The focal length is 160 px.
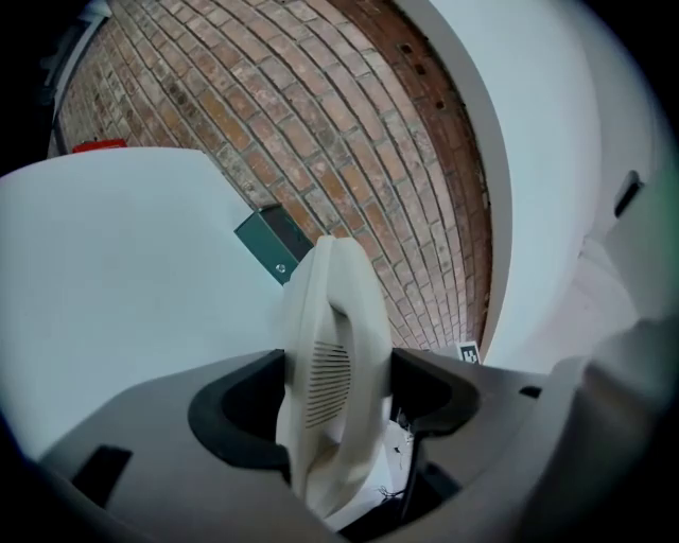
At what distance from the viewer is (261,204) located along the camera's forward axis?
0.401 m

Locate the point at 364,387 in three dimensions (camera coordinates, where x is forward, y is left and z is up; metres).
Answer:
(0.068, -0.012, -0.057)

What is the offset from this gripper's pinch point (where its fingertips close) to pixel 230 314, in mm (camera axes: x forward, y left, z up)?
(96, 168, -10)

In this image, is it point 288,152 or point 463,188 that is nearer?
point 288,152

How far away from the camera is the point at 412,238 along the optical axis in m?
0.514

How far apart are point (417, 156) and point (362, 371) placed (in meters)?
0.534

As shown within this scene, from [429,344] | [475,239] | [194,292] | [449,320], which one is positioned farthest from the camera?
[429,344]

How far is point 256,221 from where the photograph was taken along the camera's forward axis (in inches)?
11.22

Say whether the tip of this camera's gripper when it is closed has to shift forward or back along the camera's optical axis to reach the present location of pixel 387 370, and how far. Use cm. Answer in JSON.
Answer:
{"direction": "back", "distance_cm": 3.7}

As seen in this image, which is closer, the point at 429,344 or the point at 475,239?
the point at 475,239

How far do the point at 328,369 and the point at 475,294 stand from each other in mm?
1010

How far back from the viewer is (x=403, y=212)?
464 mm

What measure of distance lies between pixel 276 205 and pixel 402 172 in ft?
1.180

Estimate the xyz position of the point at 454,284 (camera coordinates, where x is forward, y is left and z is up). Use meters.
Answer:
(0.667, -0.549, -0.063)

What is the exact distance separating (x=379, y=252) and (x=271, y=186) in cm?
38.8

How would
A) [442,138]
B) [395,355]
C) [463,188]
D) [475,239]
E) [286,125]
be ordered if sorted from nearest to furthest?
[395,355] → [286,125] → [442,138] → [463,188] → [475,239]

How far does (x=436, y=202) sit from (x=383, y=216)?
193 mm

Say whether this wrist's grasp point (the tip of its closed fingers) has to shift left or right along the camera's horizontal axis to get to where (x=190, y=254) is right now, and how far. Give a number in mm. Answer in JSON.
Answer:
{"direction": "left", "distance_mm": 226}

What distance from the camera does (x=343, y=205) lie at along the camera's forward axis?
435 millimetres

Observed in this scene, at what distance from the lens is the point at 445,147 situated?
0.362 meters

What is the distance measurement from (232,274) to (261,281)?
0.208 feet

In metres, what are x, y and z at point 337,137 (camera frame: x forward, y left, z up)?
(0.339, 0.003, 0.343)

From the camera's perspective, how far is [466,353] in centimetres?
18.6

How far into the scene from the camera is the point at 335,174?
1.276ft

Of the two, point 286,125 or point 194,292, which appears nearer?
point 194,292

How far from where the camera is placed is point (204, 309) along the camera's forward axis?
0.171 meters

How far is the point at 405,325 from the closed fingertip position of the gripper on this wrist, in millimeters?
772
